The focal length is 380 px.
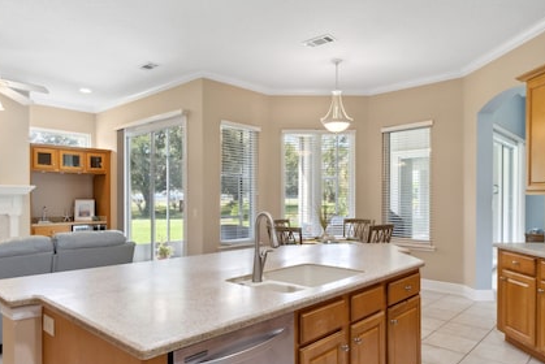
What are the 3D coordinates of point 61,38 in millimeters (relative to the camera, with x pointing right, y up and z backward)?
(-2319, 1571, -4279)

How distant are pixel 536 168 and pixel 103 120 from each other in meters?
7.03

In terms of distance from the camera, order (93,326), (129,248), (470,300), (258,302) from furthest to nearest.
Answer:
(470,300), (129,248), (258,302), (93,326)

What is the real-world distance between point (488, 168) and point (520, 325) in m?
2.34

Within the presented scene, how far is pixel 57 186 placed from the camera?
23.6 ft

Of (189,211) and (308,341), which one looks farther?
(189,211)

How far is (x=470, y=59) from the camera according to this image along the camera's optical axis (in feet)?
15.8

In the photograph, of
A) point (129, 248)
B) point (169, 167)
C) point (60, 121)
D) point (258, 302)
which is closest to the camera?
point (258, 302)

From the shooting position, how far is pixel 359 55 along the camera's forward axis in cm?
470

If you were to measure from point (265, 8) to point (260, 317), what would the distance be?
304cm

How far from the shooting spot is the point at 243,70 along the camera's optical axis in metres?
5.27

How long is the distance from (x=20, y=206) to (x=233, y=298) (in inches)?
223

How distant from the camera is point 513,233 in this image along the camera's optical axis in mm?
7193

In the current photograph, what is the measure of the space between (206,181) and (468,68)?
12.4 ft

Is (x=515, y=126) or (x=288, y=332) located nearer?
(x=288, y=332)

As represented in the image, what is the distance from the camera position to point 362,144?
20.1ft

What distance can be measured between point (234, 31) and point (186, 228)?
9.01 feet

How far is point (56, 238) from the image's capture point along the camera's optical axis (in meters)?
3.36

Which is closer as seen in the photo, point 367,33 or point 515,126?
point 367,33

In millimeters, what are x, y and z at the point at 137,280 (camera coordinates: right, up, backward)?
(-706, -515, -1960)

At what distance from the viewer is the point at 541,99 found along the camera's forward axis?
335 centimetres

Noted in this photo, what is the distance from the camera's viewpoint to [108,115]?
24.0 feet

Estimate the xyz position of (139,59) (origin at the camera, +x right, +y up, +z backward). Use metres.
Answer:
(-1.69, 1.55, -4.93)
